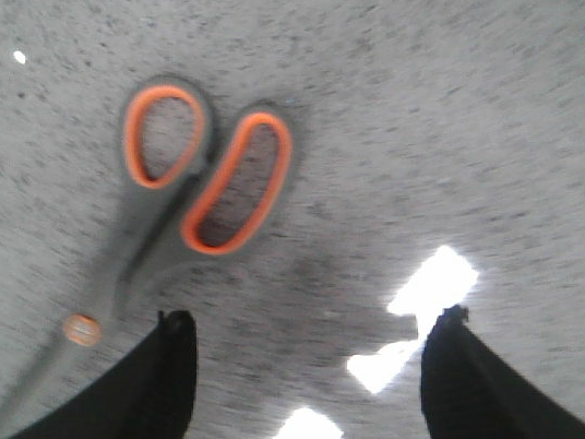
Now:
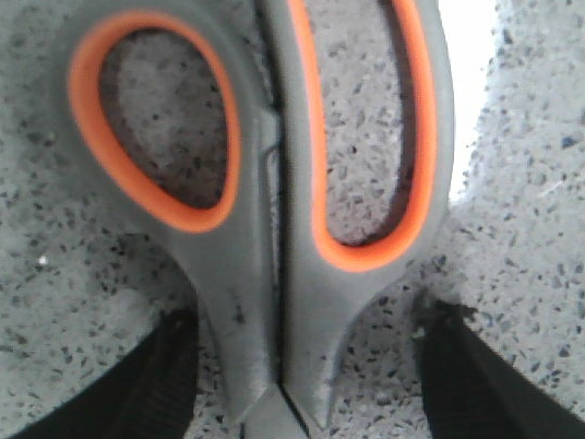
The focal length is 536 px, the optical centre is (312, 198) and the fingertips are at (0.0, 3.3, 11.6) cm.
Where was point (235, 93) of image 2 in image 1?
[195, 143]
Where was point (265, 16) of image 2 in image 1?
[229, 127]
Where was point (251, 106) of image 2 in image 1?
[198, 152]
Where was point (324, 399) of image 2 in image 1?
[135, 298]
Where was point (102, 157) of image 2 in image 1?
[126, 131]
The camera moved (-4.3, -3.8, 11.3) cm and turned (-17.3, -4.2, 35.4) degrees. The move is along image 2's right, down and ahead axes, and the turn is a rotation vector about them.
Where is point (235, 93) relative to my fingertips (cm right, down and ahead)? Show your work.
Match in image 1: (195, 143)
Lens distortion: small
Corrected for the turn = (195, 143) rotated by (17.3, 4.2, -35.4) degrees = (167, 54)
Shift in x = 167 - 235 = -68 px
Pixels from centre = 167 - 312 = -145 px
Depth = (focal length * move right - pixels from centre * move ahead) / shift = (536 * (-4.3) - (-145) * 11.3) / (-68) = (-2304.8 - (-1638.5)) / (-68) = -666.3 / (-68) = 9.8 cm
Right of the camera = (x - centre x) * depth / focal length = (235 - 312) * 9.8 / 536 = -1.4 cm
Down from the camera = (y - centre y) * depth / focal length = (93 - 198) * 9.8 / 536 = -1.9 cm
From the fingertips = (right, down, depth) - fingertips = (-1.4, -1.9, 9.8) - (0.0, 3.3, 11.6) = (-1.4, -5.2, -1.8) cm
Is that point where the fingertips would close? no
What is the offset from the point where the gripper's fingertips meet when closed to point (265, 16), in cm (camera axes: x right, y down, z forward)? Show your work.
Match in image 1: (229, 127)
Lens distortion: small
Corrected for the turn = (229, 127) rotated by (17.3, 4.2, -35.4) degrees = (184, 19)
Shift in x = 184 - 265 = -81 px
Pixels from centre = 184 - 312 = -128 px
Depth = (focal length * move right - pixels from centre * move ahead) / shift = (536 * (-4.3) - (-128) * 11.3) / (-81) = (-2304.8 - (-1446.4)) / (-81) = -858.4 / (-81) = 10.6 cm
Right of the camera = (x - centre x) * depth / focal length = (265 - 312) * 10.6 / 536 = -0.9 cm
Down from the camera = (y - centre y) * depth / focal length = (16 - 198) * 10.6 / 536 = -3.6 cm
From the fingertips = (right, down, depth) - fingertips = (-0.9, -3.6, 10.6) - (0.0, 3.3, 11.6) = (-0.9, -6.9, -1.0) cm
Is that point where the fingertips would close? no
